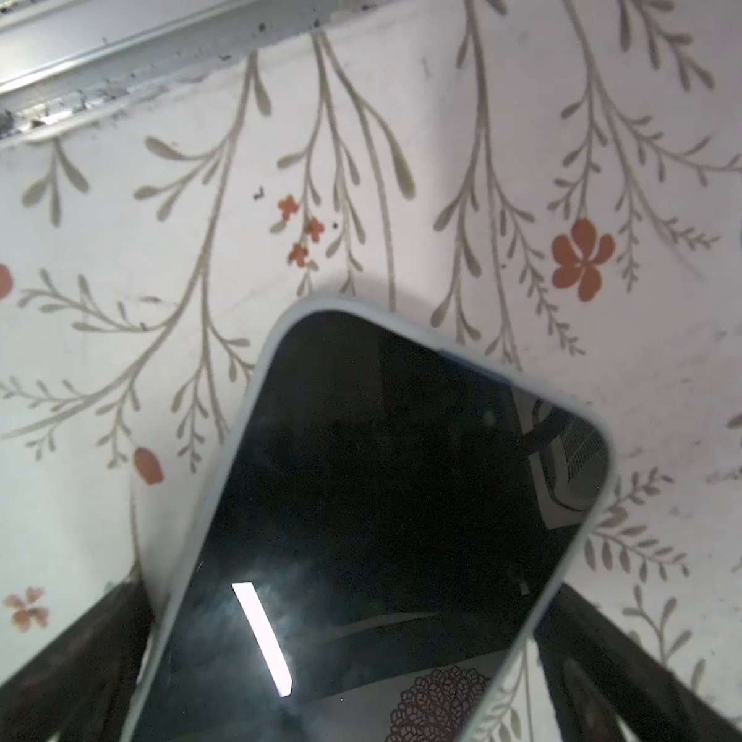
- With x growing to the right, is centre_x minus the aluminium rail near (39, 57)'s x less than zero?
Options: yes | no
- no
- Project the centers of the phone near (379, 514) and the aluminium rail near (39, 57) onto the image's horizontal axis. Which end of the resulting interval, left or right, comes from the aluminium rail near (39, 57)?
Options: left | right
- left
